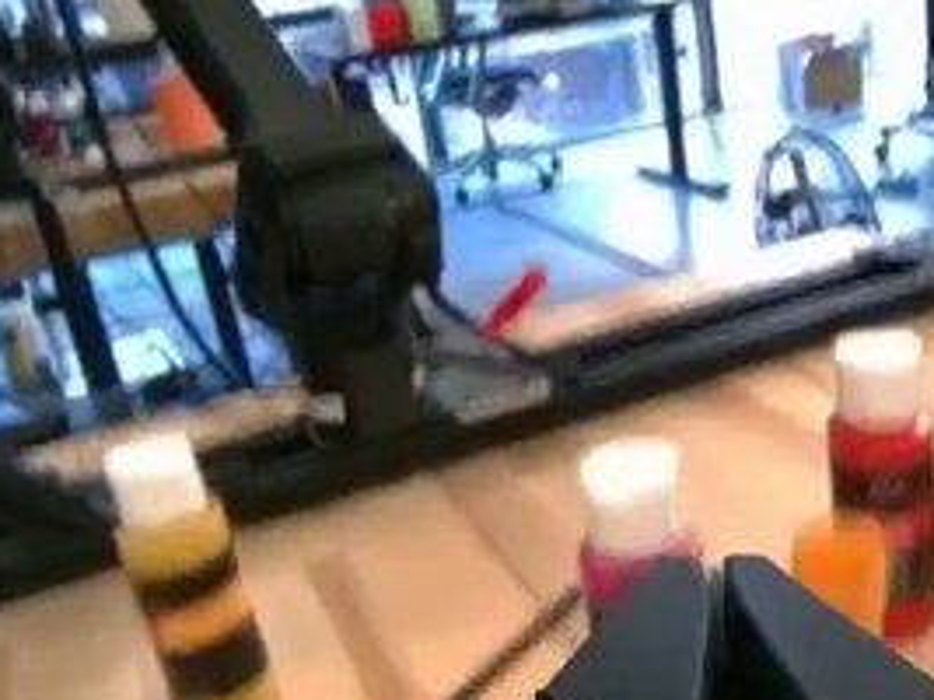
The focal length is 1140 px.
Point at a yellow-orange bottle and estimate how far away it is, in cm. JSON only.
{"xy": [180, 540], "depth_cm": 35.1}
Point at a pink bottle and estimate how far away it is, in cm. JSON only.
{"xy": [627, 470], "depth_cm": 29.8}
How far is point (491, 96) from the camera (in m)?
4.630
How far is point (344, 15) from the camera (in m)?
3.687
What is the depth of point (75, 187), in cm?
139.7
